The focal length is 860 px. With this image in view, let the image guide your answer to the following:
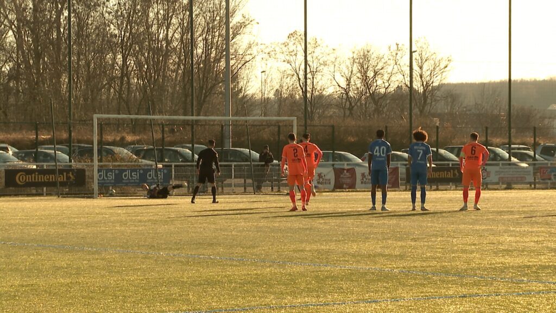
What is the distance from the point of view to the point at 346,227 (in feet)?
47.4

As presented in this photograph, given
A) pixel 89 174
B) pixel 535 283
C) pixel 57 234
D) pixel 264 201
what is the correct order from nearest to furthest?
pixel 535 283 < pixel 57 234 < pixel 264 201 < pixel 89 174

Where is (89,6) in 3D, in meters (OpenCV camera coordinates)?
(-11.30, -8.99, 51.78)

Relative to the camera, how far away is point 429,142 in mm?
54750

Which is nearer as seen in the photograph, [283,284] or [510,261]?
[283,284]

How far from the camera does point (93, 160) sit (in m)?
30.1

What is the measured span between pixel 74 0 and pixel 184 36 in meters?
6.84

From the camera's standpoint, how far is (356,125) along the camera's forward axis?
52781 millimetres

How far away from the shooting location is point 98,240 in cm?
1247

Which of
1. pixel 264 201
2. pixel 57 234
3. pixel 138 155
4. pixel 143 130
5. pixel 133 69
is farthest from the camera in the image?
pixel 133 69

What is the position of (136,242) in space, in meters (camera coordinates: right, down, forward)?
(-2.01, 1.21, 12.22)

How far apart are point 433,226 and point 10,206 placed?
12.0 meters

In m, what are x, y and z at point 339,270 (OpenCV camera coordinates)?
(0.64, 1.20, 9.08)

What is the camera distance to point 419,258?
33.0 ft

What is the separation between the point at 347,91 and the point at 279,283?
212 feet

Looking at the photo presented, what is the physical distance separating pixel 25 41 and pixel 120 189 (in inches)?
1049

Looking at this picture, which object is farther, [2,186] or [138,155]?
[138,155]

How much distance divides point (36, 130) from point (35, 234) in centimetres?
2069

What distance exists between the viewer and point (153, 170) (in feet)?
94.5

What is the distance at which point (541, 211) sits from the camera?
63.2 feet

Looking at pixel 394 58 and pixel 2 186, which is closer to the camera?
pixel 2 186

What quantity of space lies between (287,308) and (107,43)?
159ft

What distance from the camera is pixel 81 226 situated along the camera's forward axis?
49.2 ft
